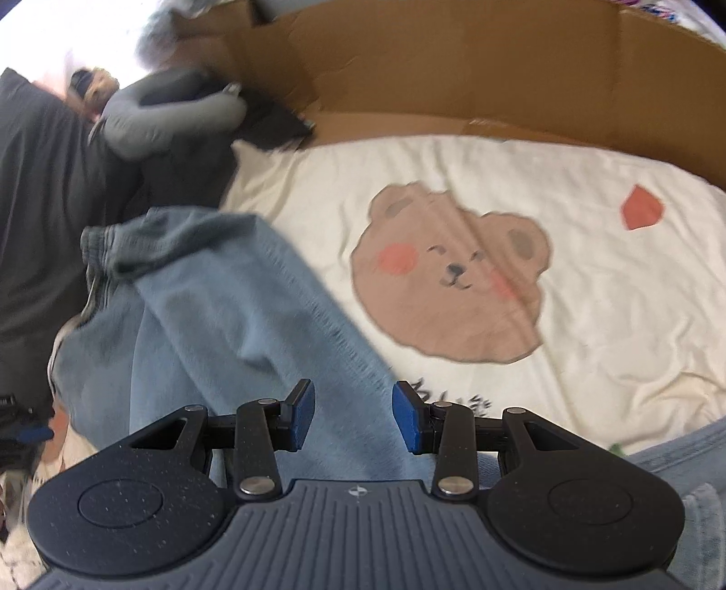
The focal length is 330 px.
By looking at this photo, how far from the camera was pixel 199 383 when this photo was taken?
10.68 inches

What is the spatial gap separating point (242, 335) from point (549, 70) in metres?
0.48

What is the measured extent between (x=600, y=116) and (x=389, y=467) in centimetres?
47.8

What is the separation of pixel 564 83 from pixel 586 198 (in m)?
0.17

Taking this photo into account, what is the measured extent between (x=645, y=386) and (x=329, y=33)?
24.39 inches

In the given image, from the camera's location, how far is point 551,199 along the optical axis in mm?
315

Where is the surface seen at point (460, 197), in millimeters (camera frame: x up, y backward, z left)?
(125, -350, -112)

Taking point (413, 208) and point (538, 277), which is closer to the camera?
point (538, 277)

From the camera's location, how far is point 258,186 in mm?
451

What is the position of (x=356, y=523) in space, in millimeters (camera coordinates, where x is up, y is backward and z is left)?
(-36, -49, 1)

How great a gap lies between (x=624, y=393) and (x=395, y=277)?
239mm

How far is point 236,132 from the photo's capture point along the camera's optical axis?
1.626 feet

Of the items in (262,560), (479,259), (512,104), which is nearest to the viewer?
(262,560)

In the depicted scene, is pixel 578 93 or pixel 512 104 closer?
pixel 578 93

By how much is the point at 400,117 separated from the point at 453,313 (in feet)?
1.24

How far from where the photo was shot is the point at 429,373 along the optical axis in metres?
0.28

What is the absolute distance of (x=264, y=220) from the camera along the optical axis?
39.0 cm

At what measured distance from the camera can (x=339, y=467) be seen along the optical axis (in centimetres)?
24.0

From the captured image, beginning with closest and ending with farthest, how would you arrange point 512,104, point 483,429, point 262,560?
point 262,560 < point 483,429 < point 512,104

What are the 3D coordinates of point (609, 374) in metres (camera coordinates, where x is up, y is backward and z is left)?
(-0.053, -0.221, -0.207)

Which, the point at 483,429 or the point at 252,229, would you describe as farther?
the point at 252,229

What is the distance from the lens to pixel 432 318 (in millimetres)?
297

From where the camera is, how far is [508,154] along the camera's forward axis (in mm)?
365
